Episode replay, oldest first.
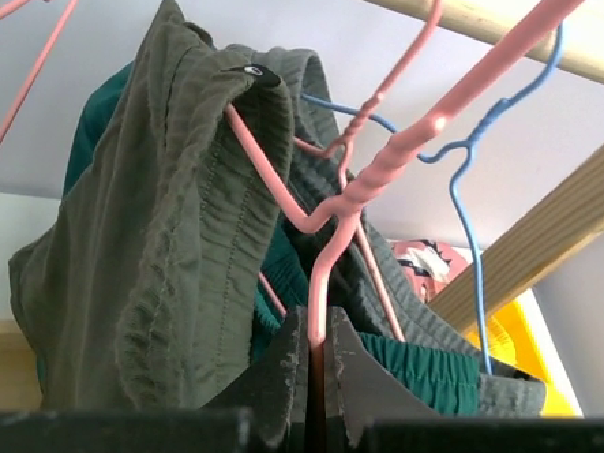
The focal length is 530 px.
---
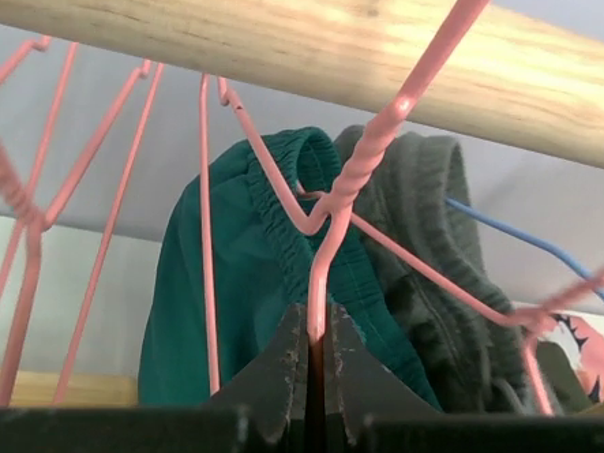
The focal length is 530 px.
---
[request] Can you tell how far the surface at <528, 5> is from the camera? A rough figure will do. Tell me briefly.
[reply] Approximately 42cm.
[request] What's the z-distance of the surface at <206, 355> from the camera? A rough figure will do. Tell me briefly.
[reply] Somewhere near 41cm.
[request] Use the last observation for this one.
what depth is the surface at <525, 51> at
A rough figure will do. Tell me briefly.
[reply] Close to 11cm.
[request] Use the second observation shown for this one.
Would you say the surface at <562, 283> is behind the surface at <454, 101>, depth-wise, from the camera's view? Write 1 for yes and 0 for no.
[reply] 1
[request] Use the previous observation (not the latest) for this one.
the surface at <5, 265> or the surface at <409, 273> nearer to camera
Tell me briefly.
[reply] The surface at <5, 265> is the nearer one.
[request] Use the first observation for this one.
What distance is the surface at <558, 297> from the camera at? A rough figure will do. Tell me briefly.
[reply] It's about 105cm away.
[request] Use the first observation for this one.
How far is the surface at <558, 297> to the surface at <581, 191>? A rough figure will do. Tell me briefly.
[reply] It comes to 77cm.
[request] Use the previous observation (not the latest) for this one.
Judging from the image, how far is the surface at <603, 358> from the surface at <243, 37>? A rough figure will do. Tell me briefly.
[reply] Around 86cm.
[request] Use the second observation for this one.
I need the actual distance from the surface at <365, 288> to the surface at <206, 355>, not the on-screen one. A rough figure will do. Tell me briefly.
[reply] About 15cm, straight-line.
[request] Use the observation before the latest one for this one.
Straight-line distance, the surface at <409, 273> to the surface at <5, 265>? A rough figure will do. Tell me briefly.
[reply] Just about 53cm.
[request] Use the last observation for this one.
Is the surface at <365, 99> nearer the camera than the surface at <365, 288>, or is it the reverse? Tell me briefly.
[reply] Should be the surface at <365, 99>.
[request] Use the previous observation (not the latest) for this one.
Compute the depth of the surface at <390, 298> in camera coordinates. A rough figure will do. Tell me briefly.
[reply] It's roughly 34cm from the lens.
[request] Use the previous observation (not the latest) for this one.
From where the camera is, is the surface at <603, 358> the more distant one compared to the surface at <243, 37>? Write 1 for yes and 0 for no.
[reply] 1
